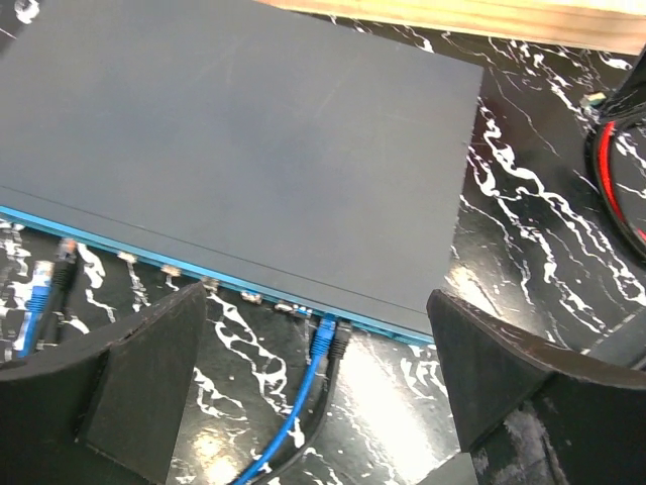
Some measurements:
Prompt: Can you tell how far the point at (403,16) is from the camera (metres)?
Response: around 0.46 metres

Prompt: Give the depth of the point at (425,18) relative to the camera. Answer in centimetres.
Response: around 46 centimetres

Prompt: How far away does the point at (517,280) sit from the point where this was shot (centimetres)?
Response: around 38 centimetres

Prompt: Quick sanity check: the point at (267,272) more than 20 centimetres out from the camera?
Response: yes

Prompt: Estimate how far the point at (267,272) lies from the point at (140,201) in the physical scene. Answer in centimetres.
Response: around 12 centimetres

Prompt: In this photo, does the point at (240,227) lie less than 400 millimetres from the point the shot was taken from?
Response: yes

